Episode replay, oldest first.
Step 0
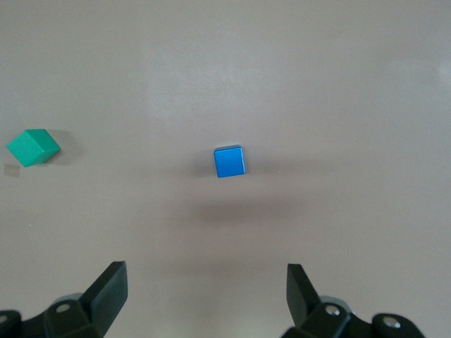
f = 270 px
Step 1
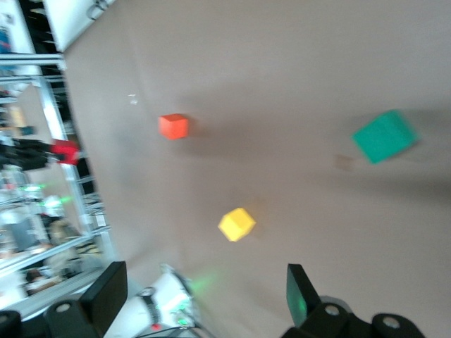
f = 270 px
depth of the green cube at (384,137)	33.4 cm
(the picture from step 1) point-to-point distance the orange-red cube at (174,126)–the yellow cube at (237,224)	29.3 cm
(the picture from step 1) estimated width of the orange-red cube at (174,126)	8.2 cm
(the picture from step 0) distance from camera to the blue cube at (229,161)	48.2 cm
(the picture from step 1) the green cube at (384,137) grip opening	7.0 cm
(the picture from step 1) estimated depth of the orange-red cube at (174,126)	69.6 cm
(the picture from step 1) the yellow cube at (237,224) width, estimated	7.6 cm
